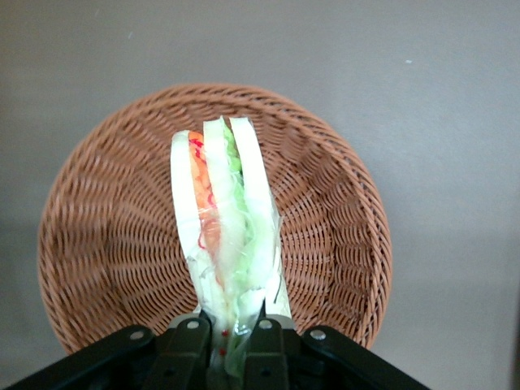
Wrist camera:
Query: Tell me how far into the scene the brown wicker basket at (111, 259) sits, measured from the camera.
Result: The depth is 301 millimeters.
